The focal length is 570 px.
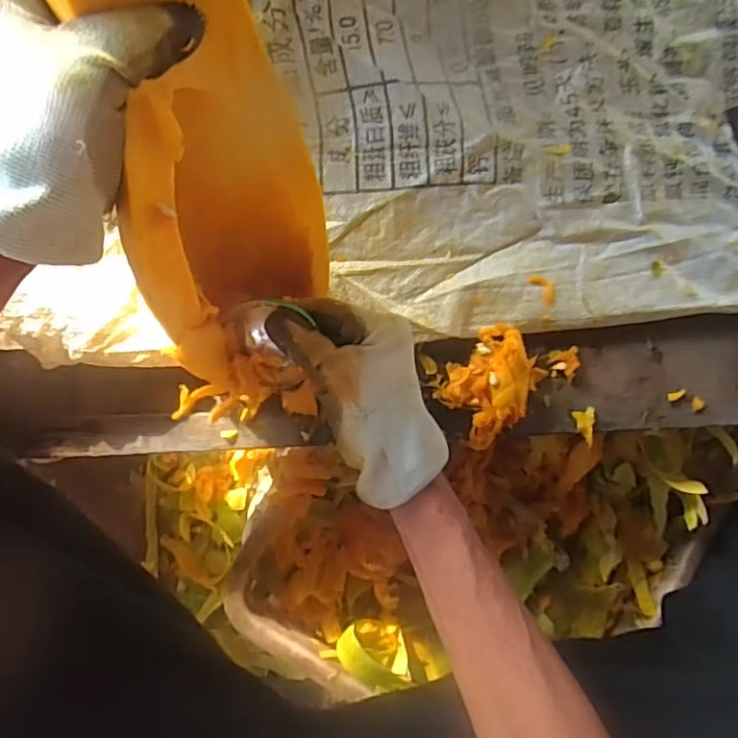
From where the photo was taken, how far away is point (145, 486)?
2.378 feet

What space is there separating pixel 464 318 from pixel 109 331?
246 mm

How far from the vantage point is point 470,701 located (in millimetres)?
328

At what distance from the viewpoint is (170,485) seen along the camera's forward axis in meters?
0.73

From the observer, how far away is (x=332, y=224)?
1.323ft

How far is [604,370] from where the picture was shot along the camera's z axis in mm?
450

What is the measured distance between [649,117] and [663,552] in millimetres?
386

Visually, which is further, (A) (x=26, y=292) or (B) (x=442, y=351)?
(B) (x=442, y=351)

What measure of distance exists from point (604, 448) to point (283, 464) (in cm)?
28.0

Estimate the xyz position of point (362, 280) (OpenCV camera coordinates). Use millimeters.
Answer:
(-4, -68, 413)

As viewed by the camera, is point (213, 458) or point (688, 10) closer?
point (688, 10)

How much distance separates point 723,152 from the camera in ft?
1.46

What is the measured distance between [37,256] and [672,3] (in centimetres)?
49.6

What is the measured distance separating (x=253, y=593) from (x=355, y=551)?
9.1cm

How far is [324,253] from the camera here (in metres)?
0.36

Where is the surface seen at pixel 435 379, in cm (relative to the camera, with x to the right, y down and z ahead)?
(5.0, 0.5, 42.8)

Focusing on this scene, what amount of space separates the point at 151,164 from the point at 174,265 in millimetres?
56

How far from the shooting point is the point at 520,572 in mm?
531

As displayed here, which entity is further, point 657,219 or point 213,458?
point 213,458

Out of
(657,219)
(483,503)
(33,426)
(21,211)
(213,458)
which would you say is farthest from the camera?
(213,458)

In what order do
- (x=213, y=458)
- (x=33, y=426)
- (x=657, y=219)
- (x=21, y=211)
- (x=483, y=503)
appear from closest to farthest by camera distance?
(x=21, y=211) < (x=33, y=426) < (x=657, y=219) < (x=483, y=503) < (x=213, y=458)

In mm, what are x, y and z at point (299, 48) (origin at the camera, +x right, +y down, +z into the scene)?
(-53, -243, 399)

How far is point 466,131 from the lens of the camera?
0.41 metres
